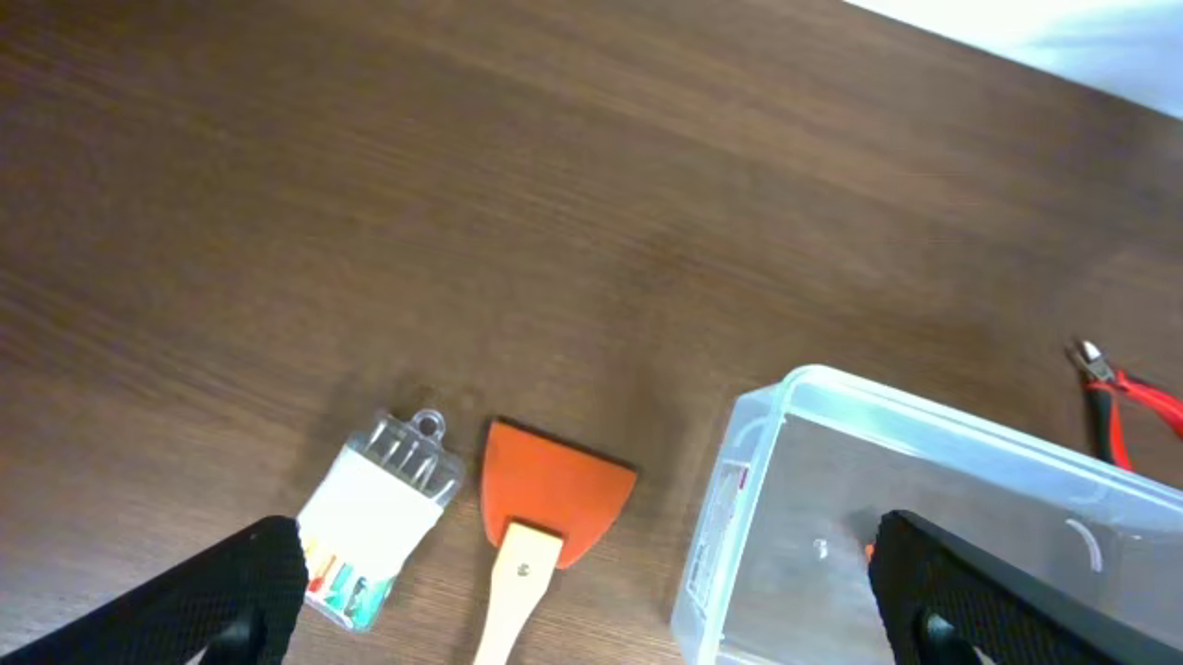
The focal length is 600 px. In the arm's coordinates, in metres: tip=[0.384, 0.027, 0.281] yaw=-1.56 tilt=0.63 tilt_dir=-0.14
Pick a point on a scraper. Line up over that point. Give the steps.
Scraper: pixel (557, 490)
Where the gripper would land: (539, 462)
Error right in the image: about 0.012 m
Error up in the image: about -0.017 m
Image right, in the arm's axes = (cos(yaw), sin(yaw)) = (cos(-1.56), sin(-1.56)) = (0.011, -1.000)
Image up, in the arm's axes = (-sin(yaw), cos(yaw)) = (1.000, 0.011)
Move = error right * image right + error up * image up = 0.012 * (0.011, -1.000) + (-0.017) * (1.000, 0.011) = (-0.017, -0.012) m
New position = tip + move = (0.384, 0.027) + (-0.017, -0.012) = (0.367, 0.015) m
Length of the move = sqrt((-0.017)^2 + (-0.012)^2) = 0.021 m
Lined up already (within 0.02 m)? 0.021 >= 0.02, so no
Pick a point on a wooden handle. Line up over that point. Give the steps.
Wooden handle: pixel (527, 556)
Where the gripper would land: (539, 462)
Error right in the image: about -0.006 m
Error up in the image: about -0.055 m
Image right, in the arm's axes = (cos(yaw), sin(yaw)) = (cos(-1.56), sin(-1.56)) = (0.011, -1.000)
Image up, in the arm's axes = (-sin(yaw), cos(yaw)) = (1.000, 0.011)
Move = error right * image right + error up * image up = -0.006 * (0.011, -1.000) + (-0.055) * (1.000, 0.011) = (-0.055, 0.005) m
New position = tip + move = (0.384, 0.027) + (-0.055, 0.005) = (0.329, 0.032) m
Length of the move = sqrt((-0.055)^2 + 0.005^2) = 0.055 m
Lined up already (within 0.02 m)? 0.055 >= 0.02, so no
